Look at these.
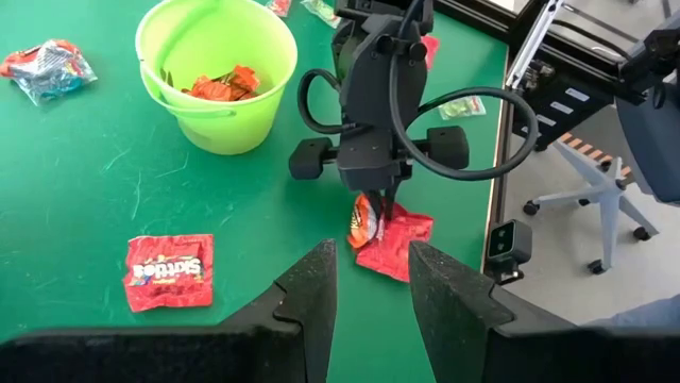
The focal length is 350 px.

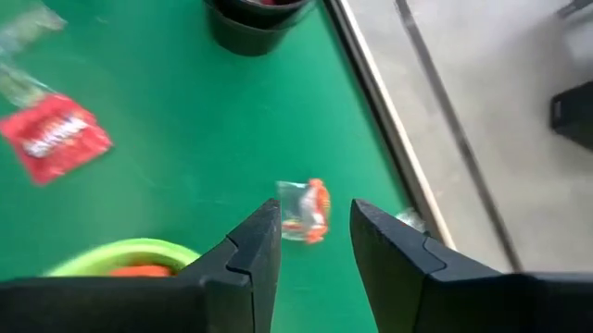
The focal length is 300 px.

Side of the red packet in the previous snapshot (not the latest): left.
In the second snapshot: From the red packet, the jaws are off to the right as seen in the photo.
